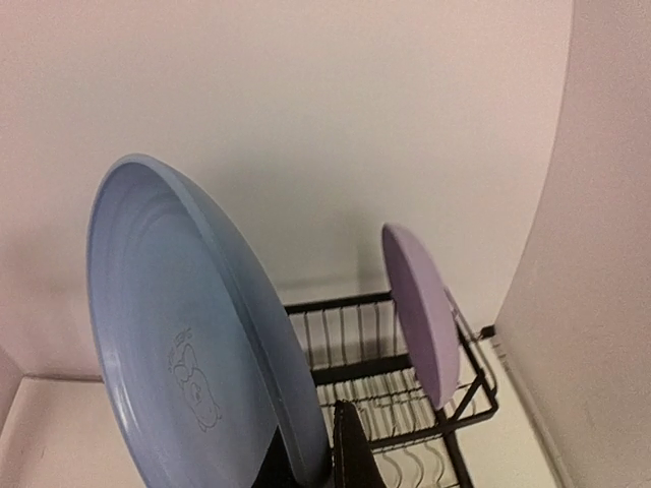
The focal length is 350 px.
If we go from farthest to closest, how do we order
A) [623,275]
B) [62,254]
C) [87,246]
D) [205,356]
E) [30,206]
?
[62,254] → [30,206] → [623,275] → [87,246] → [205,356]

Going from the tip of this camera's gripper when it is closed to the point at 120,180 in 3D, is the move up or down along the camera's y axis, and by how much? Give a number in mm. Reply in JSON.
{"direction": "up", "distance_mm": 79}

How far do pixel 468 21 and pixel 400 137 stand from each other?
0.591 ft

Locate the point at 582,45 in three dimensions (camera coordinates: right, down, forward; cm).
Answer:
(37.4, -28.2, 33.9)

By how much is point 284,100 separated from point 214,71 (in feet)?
0.29

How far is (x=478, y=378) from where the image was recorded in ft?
1.18

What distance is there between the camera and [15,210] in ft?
1.34

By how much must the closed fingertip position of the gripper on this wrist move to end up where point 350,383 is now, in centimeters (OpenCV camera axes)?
(6.0, 20.3, 51.1)

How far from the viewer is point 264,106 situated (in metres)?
0.39

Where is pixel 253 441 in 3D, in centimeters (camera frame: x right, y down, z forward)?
(-2.4, 7.5, 11.7)

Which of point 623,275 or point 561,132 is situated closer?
point 623,275

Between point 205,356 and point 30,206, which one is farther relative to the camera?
point 30,206

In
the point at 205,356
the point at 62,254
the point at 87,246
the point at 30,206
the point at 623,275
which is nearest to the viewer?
the point at 205,356

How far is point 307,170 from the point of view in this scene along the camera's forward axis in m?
0.45

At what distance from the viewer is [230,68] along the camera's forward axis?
35.6cm

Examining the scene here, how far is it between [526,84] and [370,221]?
30.6 centimetres

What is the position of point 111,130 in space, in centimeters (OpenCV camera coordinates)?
(-26.2, -14.4, 37.4)

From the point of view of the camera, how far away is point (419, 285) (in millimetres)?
265

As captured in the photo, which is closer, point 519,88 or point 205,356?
point 205,356

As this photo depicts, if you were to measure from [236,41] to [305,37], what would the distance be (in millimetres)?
78

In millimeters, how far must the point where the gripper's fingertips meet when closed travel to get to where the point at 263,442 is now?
33

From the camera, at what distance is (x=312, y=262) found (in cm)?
53.3

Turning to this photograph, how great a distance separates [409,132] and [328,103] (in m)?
0.11

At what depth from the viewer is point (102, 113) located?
0.36m

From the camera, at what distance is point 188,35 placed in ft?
1.07

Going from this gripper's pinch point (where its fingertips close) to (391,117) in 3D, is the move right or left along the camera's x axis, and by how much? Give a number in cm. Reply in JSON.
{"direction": "right", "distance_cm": 9.2}

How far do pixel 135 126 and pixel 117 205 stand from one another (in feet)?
0.98
